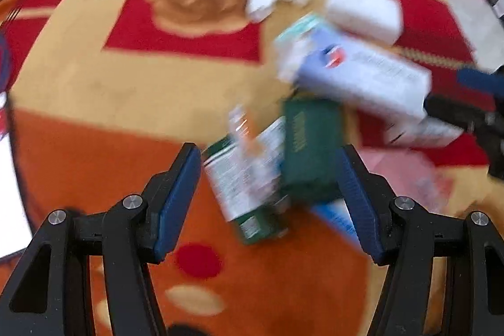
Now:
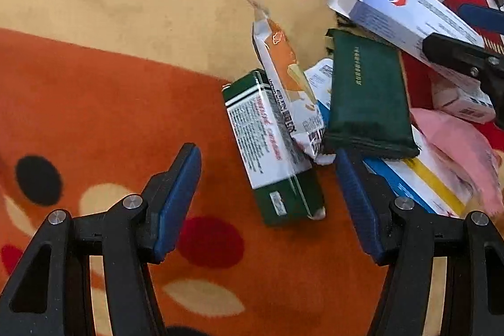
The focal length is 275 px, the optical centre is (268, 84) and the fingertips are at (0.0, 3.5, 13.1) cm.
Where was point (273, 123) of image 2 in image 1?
[241, 173]
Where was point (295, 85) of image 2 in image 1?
[256, 149]
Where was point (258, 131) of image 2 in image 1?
[230, 180]
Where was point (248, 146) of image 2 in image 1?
[222, 191]
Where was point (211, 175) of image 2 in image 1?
[197, 213]
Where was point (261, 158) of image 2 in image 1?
[234, 198]
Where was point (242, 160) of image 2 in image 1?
[218, 201]
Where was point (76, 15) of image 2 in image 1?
[85, 99]
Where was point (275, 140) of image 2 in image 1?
[240, 186]
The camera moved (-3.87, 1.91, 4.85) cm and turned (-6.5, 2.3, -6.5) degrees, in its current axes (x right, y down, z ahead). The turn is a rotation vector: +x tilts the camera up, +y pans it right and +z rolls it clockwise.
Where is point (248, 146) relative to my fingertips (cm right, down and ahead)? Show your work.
Match in image 1: (222, 191)
Lens distortion: too large to triangulate
Estimated depth: about 13.0 cm
Right of the camera = (x - centre x) * depth / focal length = (248 - 268) * 13.0 / 275 = -0.9 cm
Down from the camera = (y - centre y) * depth / focal length = (146 - 84) * 13.0 / 275 = 2.9 cm
From the fingertips = (right, down, depth) - fingertips = (-0.9, 2.9, 13.0) - (0.0, 3.5, 13.1) = (-0.9, -0.6, -0.1) cm
Between the fingers? yes
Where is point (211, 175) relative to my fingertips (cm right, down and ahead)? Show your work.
Match in image 1: (197, 213)
Lens distortion: too large to triangulate
Estimated depth: about 13.1 cm
Right of the camera: about -2.9 cm
Down from the camera: about 4.6 cm
From the fingertips = (right, down, depth) - fingertips = (-2.9, 4.6, 13.1) - (0.0, 3.5, 13.1) = (-2.9, 1.1, 0.0) cm
Between the fingers? maybe
